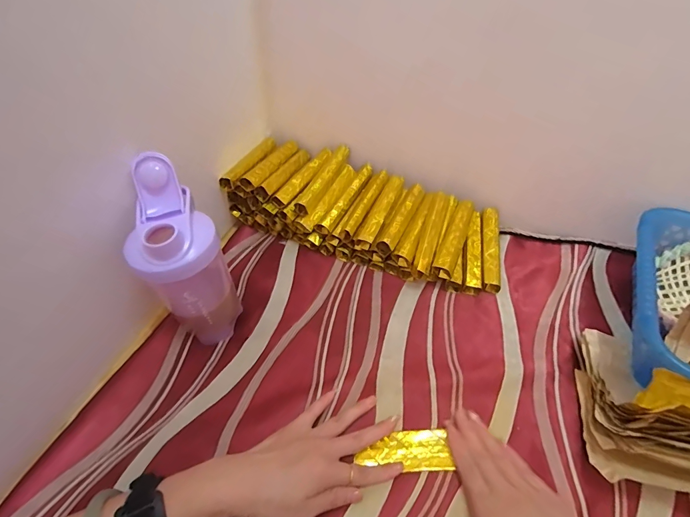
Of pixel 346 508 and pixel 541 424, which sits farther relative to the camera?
pixel 541 424

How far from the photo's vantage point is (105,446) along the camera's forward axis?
37.9 cm

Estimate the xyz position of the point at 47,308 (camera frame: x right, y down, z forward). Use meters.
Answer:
(-0.273, 0.046, 0.344)

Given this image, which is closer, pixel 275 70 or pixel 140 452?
pixel 140 452

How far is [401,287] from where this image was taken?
50.4 centimetres

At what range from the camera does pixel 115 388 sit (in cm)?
41.4

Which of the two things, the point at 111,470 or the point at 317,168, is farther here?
the point at 317,168

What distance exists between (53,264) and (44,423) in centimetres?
15.5

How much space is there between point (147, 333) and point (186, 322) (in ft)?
0.162

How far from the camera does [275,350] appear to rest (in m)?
0.449

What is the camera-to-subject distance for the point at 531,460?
0.356 meters

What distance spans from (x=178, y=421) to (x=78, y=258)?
0.198 m

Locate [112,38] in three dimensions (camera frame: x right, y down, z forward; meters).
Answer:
(-0.215, -0.203, 0.347)

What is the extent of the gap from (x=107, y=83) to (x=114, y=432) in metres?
0.353

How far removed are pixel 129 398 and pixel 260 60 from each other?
0.463 metres

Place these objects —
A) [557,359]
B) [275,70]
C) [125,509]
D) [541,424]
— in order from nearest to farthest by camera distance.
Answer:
[125,509]
[541,424]
[557,359]
[275,70]

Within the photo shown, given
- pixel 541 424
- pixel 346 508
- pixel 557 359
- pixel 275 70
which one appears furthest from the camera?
pixel 275 70

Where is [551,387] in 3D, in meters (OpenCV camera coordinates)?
(0.217, 0.136, 0.396)

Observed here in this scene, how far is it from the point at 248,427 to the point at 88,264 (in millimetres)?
239

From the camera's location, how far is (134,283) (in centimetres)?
45.7

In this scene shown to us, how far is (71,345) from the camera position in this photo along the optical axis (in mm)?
376

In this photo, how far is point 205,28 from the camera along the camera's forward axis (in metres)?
0.445

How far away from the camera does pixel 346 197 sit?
549 millimetres
